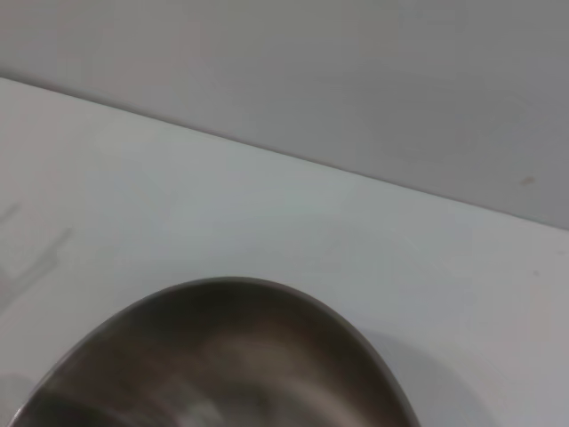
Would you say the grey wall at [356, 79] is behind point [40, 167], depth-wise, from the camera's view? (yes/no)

no

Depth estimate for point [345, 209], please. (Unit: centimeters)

Close to 41.6 cm.

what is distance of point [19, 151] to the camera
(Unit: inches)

19.3 in from the camera.

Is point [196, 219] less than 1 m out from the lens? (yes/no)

yes

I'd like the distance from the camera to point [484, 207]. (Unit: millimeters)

It's roughly 399 mm from the lens.

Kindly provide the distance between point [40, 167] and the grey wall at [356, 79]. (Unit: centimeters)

I'd say 29.1 cm.

